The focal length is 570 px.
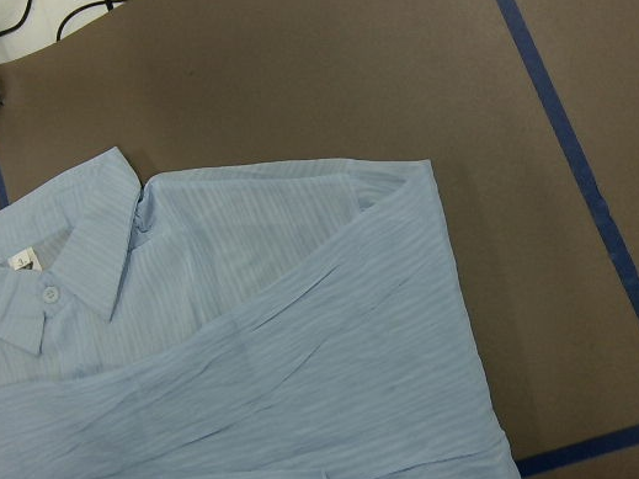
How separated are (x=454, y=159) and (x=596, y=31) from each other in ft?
0.36

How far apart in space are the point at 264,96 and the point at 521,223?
0.19 m

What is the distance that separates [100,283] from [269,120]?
171 mm

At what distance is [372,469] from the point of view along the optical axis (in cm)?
34.3

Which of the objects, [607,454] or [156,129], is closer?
[607,454]

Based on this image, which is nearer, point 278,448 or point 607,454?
point 607,454

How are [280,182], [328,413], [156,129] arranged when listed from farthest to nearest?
[156,129] > [280,182] > [328,413]

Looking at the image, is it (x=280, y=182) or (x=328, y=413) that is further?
(x=280, y=182)

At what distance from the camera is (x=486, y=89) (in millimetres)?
351

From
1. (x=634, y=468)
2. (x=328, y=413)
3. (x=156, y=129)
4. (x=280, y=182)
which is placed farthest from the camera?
(x=156, y=129)

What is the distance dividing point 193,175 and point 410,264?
6.66 inches

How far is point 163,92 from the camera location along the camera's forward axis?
1.393 feet

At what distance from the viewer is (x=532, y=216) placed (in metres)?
0.33

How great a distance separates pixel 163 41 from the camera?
42.9 centimetres

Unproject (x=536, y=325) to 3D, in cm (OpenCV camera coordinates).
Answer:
(12.6, 5.0, 32.7)

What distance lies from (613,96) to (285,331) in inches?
9.71

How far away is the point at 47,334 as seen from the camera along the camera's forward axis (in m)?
0.43

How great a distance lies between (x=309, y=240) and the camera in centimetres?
37.5

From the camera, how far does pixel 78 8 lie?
59.2cm

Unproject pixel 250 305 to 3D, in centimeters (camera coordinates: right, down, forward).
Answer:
(-4.6, 4.5, 38.4)

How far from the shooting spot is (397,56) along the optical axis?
1.220 feet

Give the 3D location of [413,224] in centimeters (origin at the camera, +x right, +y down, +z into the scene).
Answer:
(5.8, -0.9, 34.8)

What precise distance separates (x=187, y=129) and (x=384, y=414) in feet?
0.79
